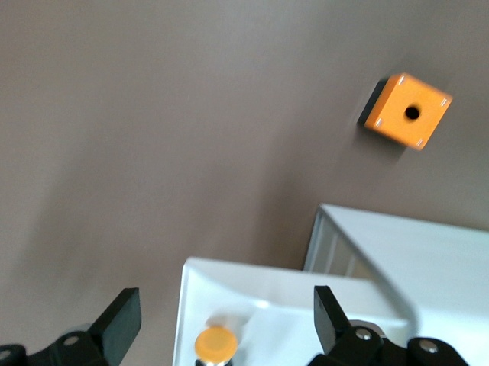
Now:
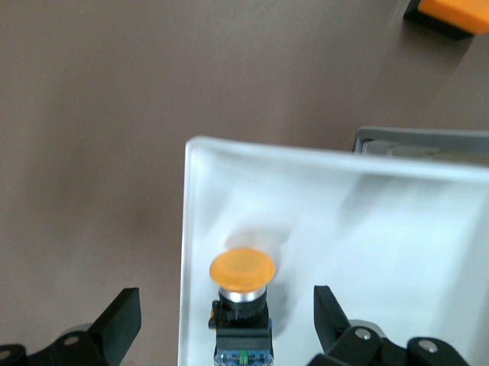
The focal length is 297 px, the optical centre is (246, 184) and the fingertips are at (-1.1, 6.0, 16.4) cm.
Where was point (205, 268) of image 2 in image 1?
[192, 340]
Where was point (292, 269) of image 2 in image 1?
[251, 339]
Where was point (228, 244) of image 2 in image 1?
[208, 323]
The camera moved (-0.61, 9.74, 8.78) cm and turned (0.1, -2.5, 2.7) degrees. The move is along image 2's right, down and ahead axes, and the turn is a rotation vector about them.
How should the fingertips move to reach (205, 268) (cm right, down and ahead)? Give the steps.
Same point in image 1: (192, 340)
Lens distortion: small
Corrected for the turn = (192, 340) rotated by (-0.1, 2.5, -2.7) degrees = (213, 342)
Disparity in y = 342 - 268 = 74 px
Pixels from centre = 342 - 184 = 158 px
Depth = (focal length · move down - pixels from centre · move ahead) / disparity = (297 · 9.74 - 158 · 8.78) / 74 = (2892.78 - 1387.24) / 74 = 1505.54 / 74 = 20.3 cm
Right of the camera = (x - centre x) · depth / focal length = (205 - 246) · 20.3 / 297 = -2.8 cm
Down from the camera = (y - centre y) · depth / focal length = (268 - 184) · 20.3 / 297 = 5.7 cm
Offset = (right, down, depth) - fingertips = (-2.8, 5.7, 20.3) - (-1.1, 6.0, 16.4) = (-1.7, -0.3, 3.9) cm
Between the fingers? no
